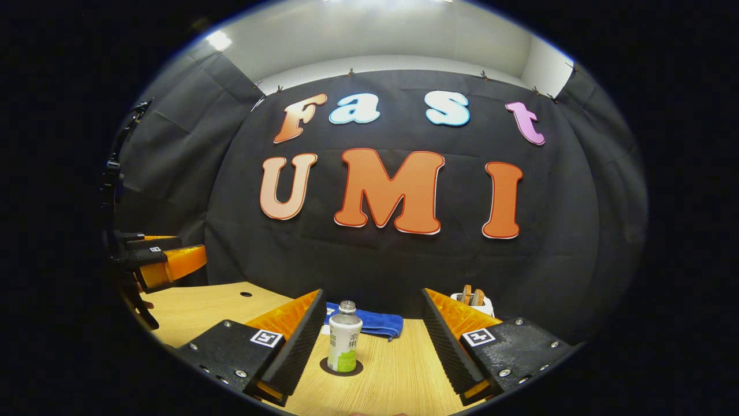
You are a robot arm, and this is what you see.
the depth at the point at (321, 349)?
Approximately 30.7 centimetres
camera to the point at (420, 86) distance pls
Approximately 64.1 centimetres
How far off is the point at (304, 210) from whoever took this picture?
Approximately 63.9 centimetres
Less than 95 centimetres between the lens and the point at (269, 296)?
Yep
How much distance lies between the point at (269, 296) and the point at (428, 233), point to point?
Approximately 64.5 centimetres
How far into the scene is the point at (428, 233), counting from the camera?
Approximately 52.8 centimetres
What's the additional depth of the point at (272, 157) compared with the point at (417, 149)?
Approximately 15.2 centimetres
